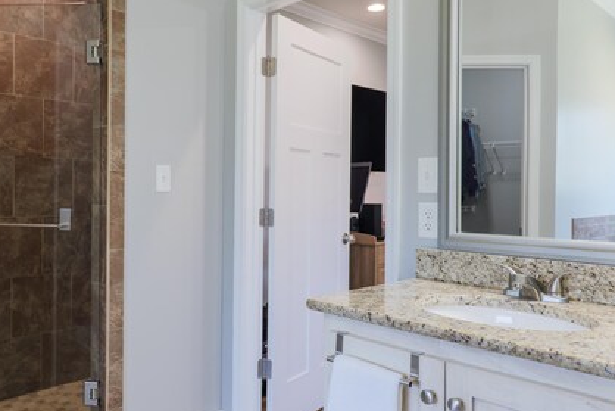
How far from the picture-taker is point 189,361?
2352mm

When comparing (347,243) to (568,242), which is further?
(347,243)

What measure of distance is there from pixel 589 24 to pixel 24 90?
2535mm

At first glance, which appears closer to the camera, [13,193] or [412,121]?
[412,121]

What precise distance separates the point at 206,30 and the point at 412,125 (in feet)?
3.84

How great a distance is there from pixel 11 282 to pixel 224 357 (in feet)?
4.23

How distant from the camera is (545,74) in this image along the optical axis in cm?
161

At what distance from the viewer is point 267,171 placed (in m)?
2.48

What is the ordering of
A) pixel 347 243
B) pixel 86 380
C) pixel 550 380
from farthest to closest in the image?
pixel 347 243 → pixel 86 380 → pixel 550 380

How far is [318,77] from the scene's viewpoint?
2.78m

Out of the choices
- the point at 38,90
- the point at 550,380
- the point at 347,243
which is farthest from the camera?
the point at 347,243

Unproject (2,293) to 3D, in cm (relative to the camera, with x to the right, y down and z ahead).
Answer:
(-168, 49, 267)

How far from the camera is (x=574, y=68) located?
61.4 inches

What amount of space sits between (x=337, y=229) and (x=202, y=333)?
1.00m

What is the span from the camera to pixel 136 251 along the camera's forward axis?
213 cm

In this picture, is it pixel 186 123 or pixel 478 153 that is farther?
pixel 186 123

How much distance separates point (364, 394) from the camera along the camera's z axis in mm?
1305

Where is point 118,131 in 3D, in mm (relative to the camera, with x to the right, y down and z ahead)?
(-785, -305, 2041)

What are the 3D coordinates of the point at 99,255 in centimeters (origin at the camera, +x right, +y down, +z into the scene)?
(-88, 21, 208)

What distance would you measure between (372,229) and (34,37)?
2467 millimetres

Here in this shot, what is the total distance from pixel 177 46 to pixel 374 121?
2143 millimetres

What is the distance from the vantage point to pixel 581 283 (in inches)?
57.5

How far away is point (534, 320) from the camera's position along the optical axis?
1.41 metres
